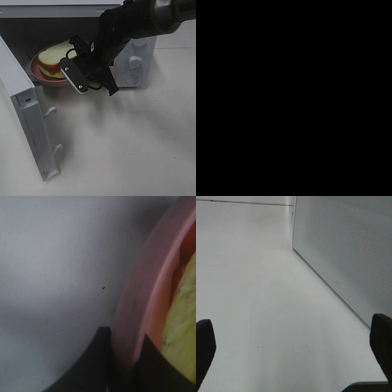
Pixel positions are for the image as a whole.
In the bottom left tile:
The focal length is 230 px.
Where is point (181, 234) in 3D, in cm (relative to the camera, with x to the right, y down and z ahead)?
(3.3, -2.3, 8.8)

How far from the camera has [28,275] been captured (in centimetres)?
17.7

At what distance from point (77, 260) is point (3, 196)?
6.7 cm

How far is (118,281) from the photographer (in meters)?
0.218

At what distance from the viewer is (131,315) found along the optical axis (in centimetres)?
9.3

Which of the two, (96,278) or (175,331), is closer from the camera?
(175,331)

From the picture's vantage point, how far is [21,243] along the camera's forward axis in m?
0.166

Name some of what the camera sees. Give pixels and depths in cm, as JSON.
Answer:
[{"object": "sandwich", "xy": [192, 320], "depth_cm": 13.2}]

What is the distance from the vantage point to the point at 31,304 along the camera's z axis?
18.7 cm

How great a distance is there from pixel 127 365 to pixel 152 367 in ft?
0.046

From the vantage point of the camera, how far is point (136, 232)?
0.206 meters

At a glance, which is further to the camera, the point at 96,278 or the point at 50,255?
the point at 96,278

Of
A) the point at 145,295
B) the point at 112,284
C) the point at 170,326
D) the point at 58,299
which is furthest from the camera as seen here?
the point at 112,284

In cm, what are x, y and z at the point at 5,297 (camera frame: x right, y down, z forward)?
(-6.6, 0.2, 17.6)

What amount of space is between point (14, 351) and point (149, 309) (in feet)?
0.475

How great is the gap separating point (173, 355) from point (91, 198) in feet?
0.415

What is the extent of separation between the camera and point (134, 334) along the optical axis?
3.49 inches

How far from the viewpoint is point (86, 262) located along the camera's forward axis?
0.195 meters
